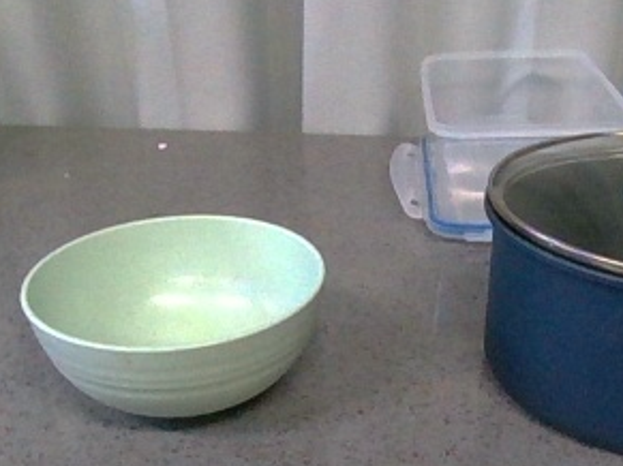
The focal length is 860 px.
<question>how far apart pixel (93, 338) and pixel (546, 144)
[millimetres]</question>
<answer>approx. 240 millimetres</answer>
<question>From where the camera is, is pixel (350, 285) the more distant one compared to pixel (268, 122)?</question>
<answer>no</answer>
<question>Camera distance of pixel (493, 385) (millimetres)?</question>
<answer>approx. 390 millimetres</answer>
